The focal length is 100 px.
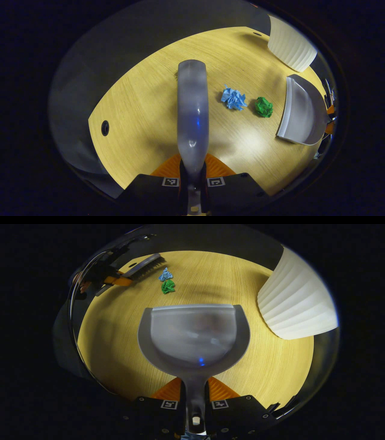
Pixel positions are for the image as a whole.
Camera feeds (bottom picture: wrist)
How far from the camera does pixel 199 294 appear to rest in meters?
0.211

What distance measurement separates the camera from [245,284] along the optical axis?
21.3 cm

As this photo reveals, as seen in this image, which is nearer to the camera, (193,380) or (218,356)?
(193,380)

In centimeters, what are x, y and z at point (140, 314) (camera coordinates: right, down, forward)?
(-13.2, -5.6, 21.0)

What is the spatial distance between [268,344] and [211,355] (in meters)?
0.141

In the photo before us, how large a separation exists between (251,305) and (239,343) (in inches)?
4.99

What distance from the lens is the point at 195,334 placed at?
173 mm

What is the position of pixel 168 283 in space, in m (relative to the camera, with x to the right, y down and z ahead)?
(-0.061, -0.144, 0.203)

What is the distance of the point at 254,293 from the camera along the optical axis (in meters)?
0.203

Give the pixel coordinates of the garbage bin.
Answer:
(296, 303)

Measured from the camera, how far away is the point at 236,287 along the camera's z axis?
211 mm

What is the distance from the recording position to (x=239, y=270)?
23.3cm

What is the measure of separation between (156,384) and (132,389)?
8.1cm

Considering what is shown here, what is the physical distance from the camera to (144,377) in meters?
0.168

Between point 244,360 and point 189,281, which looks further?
point 189,281

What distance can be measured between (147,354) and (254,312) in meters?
0.243

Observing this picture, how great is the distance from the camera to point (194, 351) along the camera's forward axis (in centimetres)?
16.5

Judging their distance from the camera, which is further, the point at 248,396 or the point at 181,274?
the point at 181,274
